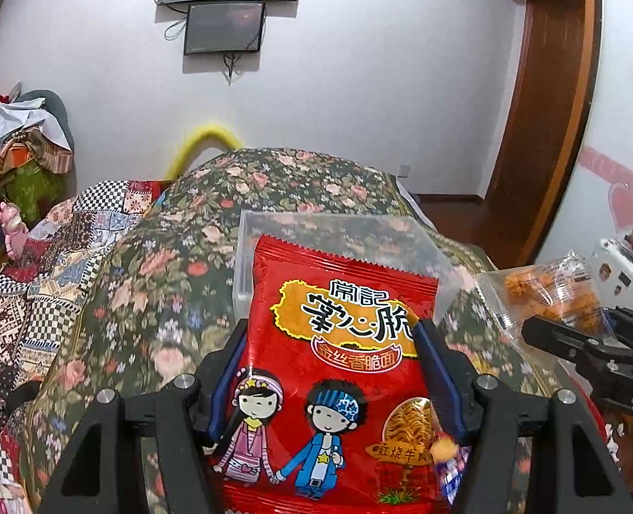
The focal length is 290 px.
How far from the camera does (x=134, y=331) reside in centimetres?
29.8

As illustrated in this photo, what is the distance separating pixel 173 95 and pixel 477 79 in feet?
6.54

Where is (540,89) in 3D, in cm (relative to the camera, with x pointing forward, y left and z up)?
(132.5, -155.6, 118.0)

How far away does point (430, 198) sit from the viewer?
6.961 feet

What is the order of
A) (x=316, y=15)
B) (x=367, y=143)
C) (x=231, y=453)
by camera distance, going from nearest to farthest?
1. (x=231, y=453)
2. (x=316, y=15)
3. (x=367, y=143)

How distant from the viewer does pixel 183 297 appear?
0.33m

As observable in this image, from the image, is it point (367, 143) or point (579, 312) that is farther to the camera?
point (367, 143)

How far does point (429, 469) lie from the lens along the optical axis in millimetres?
70

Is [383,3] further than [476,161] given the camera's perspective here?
No

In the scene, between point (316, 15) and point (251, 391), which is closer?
point (251, 391)

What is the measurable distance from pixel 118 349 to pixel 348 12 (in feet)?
5.76

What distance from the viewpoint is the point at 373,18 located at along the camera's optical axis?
1.22 metres

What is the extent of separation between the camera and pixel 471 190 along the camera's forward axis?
86.30 inches

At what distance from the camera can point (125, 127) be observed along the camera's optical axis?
123.0 centimetres

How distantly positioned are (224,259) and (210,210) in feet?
0.68

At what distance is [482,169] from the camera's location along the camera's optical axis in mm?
2082

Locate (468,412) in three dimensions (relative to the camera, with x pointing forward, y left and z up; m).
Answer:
(0.061, -0.039, -0.041)

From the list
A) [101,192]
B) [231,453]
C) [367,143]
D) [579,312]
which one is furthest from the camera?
[367,143]

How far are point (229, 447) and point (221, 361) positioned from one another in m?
0.03

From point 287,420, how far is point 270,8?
5.524ft

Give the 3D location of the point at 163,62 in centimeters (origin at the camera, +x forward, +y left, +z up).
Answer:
(110.3, 81.9, 99.0)

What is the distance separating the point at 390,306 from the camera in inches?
4.49

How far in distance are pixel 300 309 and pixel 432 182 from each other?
221.6 cm
